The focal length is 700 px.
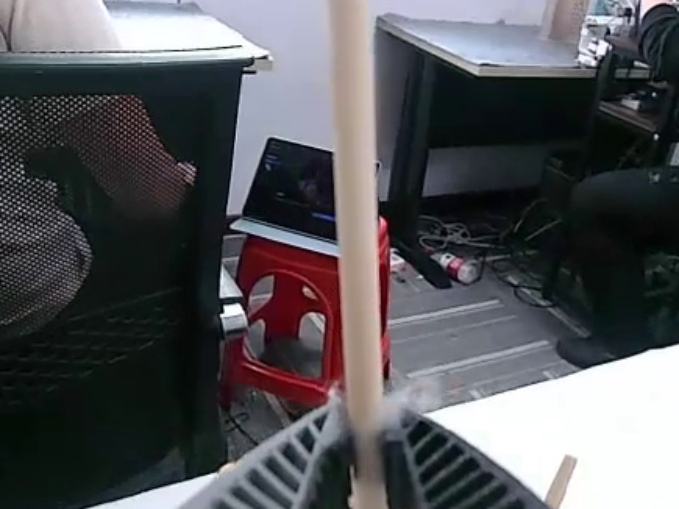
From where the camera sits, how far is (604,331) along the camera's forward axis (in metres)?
1.813

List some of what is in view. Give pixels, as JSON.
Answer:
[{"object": "chopstick", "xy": [348, 139]}]

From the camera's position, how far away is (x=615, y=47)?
1888 millimetres

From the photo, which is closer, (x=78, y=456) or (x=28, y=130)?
(x=28, y=130)

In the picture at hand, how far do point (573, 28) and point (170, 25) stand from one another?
52.18 inches

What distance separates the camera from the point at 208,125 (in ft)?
2.215

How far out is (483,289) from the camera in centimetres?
215.8

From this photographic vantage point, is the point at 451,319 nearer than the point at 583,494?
No

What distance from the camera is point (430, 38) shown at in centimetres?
209.3

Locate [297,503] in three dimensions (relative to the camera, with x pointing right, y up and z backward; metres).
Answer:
(-0.006, -0.035, -0.099)

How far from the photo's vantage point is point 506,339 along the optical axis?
192.1cm

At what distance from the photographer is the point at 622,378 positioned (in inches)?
23.22

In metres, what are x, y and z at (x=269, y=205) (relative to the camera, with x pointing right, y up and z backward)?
(-0.141, 0.099, -1.438)

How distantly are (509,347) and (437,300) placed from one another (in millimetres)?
284

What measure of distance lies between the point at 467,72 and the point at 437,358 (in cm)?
77.8

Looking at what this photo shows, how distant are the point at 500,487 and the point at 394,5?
2274 mm

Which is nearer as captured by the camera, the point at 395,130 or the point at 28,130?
the point at 28,130

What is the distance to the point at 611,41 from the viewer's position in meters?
1.899
